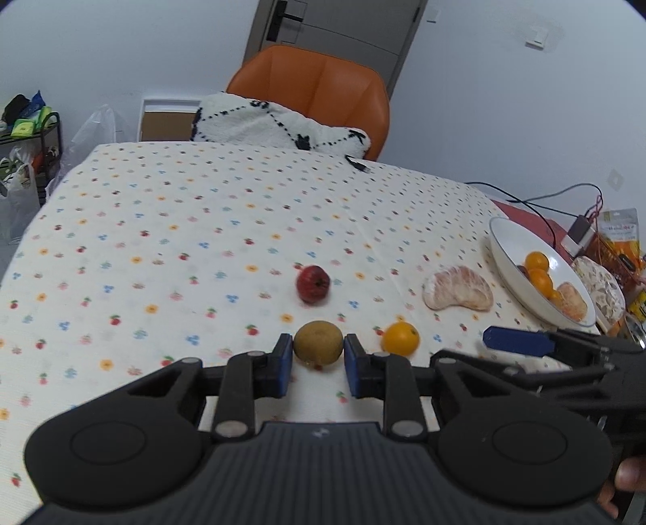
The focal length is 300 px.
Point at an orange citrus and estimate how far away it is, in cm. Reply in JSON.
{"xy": [400, 338], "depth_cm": 18.7}
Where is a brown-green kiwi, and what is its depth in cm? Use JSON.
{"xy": [318, 343], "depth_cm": 15.2}
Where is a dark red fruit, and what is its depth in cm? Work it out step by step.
Position in the image: (313, 283)
Edge pixels: (313, 265), (313, 305)
Apparent size = 305 − 265 = 40 px
True size ≈ 2.8 cm
Depth = focal length × true size ÷ apparent size = 300 × 2.8 ÷ 40 = 21.0 cm
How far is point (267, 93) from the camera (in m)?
0.759
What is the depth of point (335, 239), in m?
0.281
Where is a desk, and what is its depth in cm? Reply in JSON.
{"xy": [201, 225], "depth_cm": 24.3}
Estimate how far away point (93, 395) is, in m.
0.116
